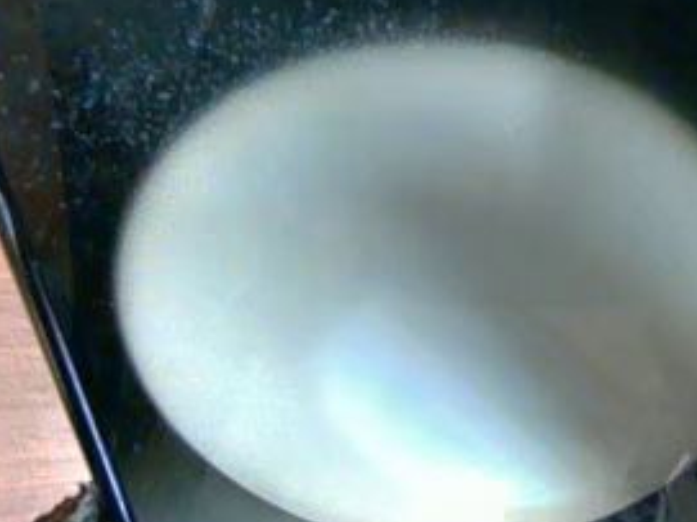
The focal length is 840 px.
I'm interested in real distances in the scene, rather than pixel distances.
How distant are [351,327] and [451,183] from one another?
1.7 cm

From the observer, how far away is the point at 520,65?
6.5 centimetres

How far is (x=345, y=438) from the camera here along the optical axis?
8.4 cm

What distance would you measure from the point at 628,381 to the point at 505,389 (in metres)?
0.012

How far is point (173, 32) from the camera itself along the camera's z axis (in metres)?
0.067

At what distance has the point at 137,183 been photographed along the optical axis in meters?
0.073

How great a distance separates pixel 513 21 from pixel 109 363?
0.049 metres

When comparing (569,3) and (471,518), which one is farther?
(471,518)

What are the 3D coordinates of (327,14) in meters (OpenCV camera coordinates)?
(-0.001, -0.019, 0.065)

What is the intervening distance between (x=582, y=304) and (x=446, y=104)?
0.022m

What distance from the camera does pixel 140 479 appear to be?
9.0cm

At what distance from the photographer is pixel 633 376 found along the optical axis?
7.6 cm

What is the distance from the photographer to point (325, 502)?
3.49 inches

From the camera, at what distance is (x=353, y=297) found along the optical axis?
76 millimetres

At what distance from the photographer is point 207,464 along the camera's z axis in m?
0.088

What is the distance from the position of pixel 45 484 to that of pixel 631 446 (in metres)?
0.279

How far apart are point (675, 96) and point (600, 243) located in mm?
14

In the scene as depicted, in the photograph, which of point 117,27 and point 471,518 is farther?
point 471,518

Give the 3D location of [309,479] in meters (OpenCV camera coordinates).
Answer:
(-0.004, 0.022, 0.087)

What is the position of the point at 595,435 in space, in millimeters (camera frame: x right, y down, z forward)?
(24, 17, 80)
